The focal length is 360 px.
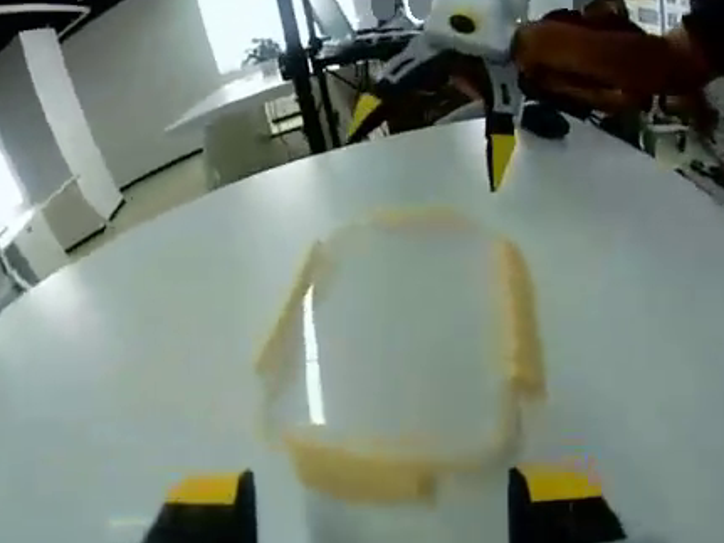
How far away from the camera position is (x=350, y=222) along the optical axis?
323mm

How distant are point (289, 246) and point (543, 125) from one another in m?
0.376

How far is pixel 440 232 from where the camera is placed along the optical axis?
0.924 feet

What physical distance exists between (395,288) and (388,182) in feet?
0.555

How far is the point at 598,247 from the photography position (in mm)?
231

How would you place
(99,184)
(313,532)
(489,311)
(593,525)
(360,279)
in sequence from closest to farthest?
1. (593,525)
2. (313,532)
3. (489,311)
4. (360,279)
5. (99,184)

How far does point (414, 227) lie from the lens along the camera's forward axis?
0.294 metres

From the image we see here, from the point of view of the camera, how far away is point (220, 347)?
235 millimetres

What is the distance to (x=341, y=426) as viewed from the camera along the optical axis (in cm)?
17.1

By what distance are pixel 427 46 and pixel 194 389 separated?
1.112 feet

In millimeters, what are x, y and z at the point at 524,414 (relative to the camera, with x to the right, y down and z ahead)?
(81, 69, 152)

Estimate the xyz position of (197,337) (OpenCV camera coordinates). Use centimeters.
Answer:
(-12.7, 4.7, 24.9)

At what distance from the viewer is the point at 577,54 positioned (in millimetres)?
217

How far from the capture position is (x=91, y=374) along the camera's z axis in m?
0.246

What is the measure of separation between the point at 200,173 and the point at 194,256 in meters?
3.444

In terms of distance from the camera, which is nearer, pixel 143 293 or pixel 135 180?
pixel 143 293

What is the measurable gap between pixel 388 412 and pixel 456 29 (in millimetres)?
290

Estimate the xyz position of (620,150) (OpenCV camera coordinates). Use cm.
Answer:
(34.1, -17.5, 36.3)

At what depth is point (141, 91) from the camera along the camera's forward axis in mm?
3413

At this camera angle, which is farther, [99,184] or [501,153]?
[99,184]

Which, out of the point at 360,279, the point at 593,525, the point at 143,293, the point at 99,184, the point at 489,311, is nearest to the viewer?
the point at 593,525
